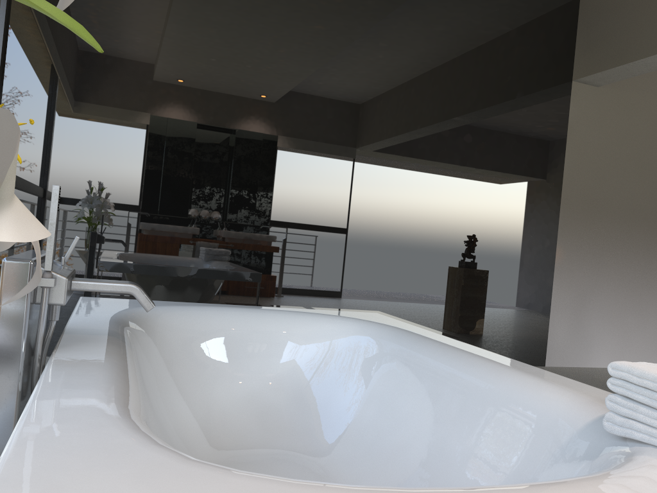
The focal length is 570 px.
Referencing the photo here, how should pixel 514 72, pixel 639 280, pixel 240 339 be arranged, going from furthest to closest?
1. pixel 639 280
2. pixel 514 72
3. pixel 240 339

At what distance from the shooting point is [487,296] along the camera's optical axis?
172 inches

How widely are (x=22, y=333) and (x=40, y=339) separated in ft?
0.20

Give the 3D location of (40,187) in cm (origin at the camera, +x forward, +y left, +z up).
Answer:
(327, 166, 31)

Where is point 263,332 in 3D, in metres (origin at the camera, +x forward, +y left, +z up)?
(2.35, 0.27, -0.38)

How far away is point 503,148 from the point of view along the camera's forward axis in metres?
4.38

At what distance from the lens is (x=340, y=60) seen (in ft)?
12.8

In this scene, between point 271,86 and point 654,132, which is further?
point 654,132

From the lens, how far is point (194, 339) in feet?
7.26

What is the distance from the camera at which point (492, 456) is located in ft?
4.87

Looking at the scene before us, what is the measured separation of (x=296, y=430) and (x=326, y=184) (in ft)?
6.66

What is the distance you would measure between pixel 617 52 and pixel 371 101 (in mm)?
1886

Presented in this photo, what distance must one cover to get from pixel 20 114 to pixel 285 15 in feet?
5.69

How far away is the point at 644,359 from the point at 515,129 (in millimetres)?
2362

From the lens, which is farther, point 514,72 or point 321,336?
point 514,72

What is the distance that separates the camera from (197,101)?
3569mm

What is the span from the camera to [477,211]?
4314mm

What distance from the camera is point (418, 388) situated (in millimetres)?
1906

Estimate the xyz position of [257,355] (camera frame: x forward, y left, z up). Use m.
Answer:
(2.33, 0.29, -0.47)

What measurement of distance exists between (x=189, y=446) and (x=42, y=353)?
0.71 meters

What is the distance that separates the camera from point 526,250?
14.7ft

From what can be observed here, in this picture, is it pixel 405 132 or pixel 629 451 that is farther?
pixel 405 132

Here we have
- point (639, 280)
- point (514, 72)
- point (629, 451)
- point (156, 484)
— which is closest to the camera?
point (156, 484)
